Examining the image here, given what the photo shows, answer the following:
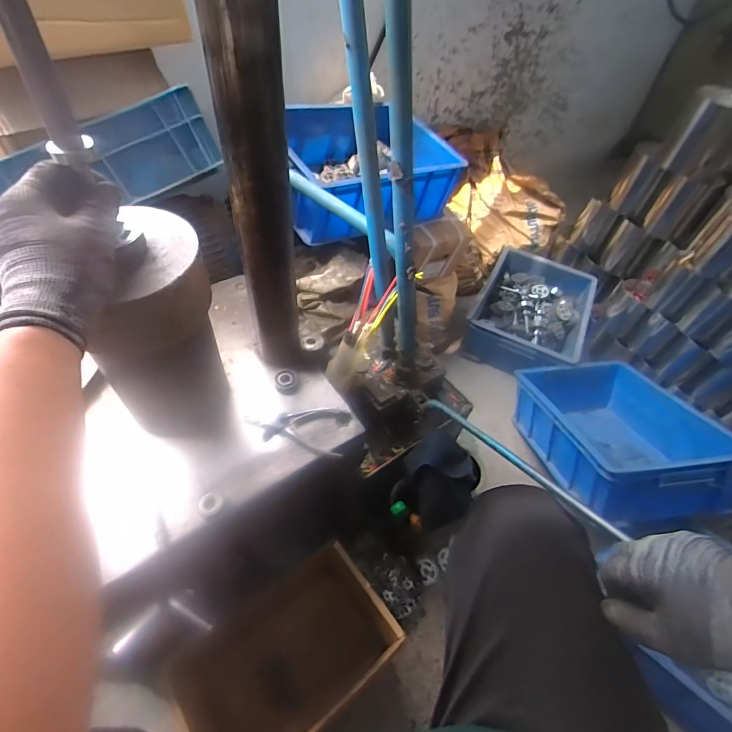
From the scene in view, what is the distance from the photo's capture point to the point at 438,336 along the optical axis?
1.166m

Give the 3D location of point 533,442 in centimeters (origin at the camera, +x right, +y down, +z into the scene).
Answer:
(39.7, 18.0, 101.5)

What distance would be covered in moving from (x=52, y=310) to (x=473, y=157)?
132.9 cm

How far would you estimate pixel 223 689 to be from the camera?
66.2 centimetres

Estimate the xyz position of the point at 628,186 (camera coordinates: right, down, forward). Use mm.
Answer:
(683, -467, 1104)

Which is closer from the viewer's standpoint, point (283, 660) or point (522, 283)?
point (283, 660)

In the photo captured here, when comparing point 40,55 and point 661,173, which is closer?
point 40,55

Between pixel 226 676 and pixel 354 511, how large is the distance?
33.0 cm

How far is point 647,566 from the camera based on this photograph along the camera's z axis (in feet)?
1.165

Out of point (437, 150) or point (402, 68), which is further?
point (437, 150)

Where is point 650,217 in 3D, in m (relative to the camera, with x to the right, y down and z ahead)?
(0.723, -0.378, 1.082)

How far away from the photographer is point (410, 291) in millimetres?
609

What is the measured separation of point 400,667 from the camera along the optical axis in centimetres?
77.0

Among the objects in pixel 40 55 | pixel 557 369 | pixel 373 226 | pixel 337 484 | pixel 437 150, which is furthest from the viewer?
pixel 557 369

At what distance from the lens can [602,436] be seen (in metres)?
1.045

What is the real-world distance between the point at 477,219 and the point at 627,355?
588 millimetres

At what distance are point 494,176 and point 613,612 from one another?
123.6cm

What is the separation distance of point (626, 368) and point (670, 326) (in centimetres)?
14.2

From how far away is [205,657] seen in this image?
2.198ft

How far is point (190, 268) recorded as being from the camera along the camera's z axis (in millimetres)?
393

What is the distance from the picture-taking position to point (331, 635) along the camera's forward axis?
2.371 feet

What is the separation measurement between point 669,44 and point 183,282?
1.898 meters

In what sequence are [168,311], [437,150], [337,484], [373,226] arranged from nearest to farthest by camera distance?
[168,311] → [373,226] → [337,484] → [437,150]
